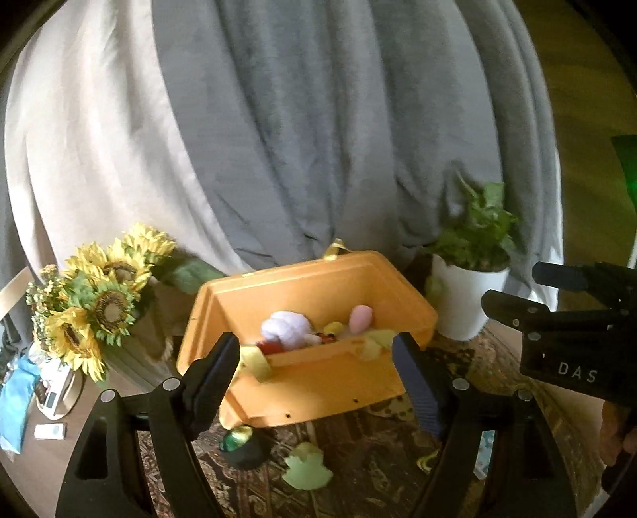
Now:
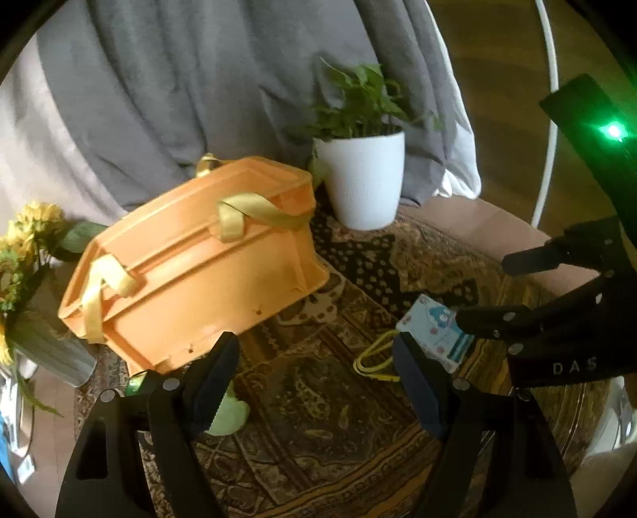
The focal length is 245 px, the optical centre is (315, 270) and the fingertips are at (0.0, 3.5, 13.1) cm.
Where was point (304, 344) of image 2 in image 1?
[384, 434]
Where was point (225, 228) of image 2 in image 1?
[365, 356]
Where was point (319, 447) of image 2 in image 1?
[372, 511]
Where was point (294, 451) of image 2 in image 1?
[353, 510]
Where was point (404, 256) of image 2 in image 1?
[477, 374]
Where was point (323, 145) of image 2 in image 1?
[444, 266]
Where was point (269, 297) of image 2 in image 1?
[367, 391]
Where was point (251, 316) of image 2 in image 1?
[349, 403]
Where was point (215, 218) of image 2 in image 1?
[358, 345]
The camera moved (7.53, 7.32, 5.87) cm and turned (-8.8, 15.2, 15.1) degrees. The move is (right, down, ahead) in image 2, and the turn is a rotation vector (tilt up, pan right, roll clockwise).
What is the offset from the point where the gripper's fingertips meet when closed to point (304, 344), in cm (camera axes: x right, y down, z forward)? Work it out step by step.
Same point in image 1: (384, 434)
Lens distortion: too large to triangulate
Estimated depth ≈ 25.3 cm
Right of the camera ≈ -1.2 cm
Down from the camera ≈ 7.8 cm
From the fingertips = (right, down, depth) − fingertips = (-1.2, 7.8, 25.3) − (0.0, 3.5, 13.1) = (-1.2, 4.3, 12.2) cm
Would the fingertips close on that exact spot? no
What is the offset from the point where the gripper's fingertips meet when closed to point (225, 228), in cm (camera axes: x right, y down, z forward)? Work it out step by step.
Same point in image 1: (365, 356)
Lens distortion: too large to triangulate
Estimated depth ≈ 18.8 cm
Right of the camera ≈ -7.4 cm
Down from the camera ≈ -3.4 cm
From the fingertips = (right, down, depth) − fingertips = (-7.4, -3.4, 18.8) − (0.0, 3.5, 13.1) = (-7.4, -6.9, 5.7) cm
Would the fingertips close on that exact spot? no
